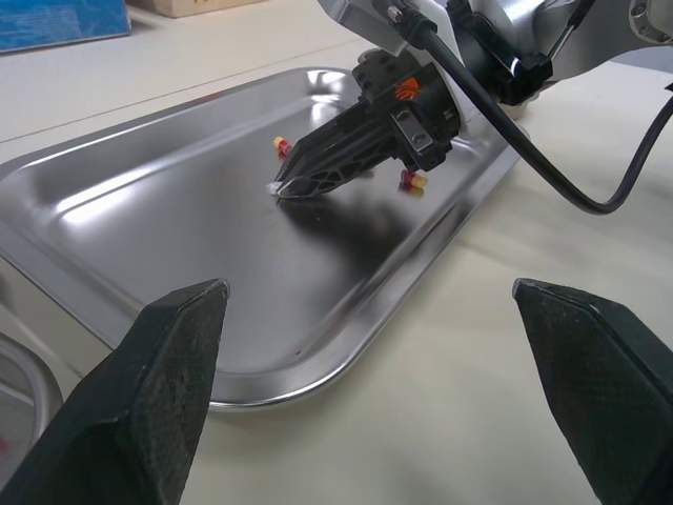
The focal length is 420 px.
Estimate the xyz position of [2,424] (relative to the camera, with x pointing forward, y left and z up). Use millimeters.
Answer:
(127, 104, -53)

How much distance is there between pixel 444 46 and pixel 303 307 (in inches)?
4.63

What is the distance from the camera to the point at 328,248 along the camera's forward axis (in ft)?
0.691

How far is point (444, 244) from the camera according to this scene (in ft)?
0.604

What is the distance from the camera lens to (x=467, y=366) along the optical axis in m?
0.164

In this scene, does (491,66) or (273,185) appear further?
(273,185)

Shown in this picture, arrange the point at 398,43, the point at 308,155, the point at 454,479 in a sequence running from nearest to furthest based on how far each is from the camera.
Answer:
the point at 454,479, the point at 398,43, the point at 308,155

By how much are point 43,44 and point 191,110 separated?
30.8cm

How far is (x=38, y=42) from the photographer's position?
0.444 meters

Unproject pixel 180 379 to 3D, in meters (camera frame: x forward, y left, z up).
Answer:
(0.070, 0.027, -0.021)

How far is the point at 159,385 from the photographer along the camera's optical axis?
6.3cm

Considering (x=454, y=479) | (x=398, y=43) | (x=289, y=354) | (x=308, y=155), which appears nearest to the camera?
(x=454, y=479)

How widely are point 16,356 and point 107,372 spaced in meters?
0.088

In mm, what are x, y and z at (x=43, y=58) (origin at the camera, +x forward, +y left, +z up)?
(420, 303, 201)

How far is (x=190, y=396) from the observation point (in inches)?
2.98

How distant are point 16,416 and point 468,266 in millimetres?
192

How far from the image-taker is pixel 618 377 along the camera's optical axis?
0.215ft

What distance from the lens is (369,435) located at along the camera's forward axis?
5.48 inches

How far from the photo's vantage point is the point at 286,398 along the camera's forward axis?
11.9 centimetres

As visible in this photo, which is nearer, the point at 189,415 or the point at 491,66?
the point at 189,415

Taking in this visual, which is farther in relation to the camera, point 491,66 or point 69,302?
point 491,66

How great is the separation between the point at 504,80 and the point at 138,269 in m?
0.194

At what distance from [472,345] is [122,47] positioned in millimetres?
505
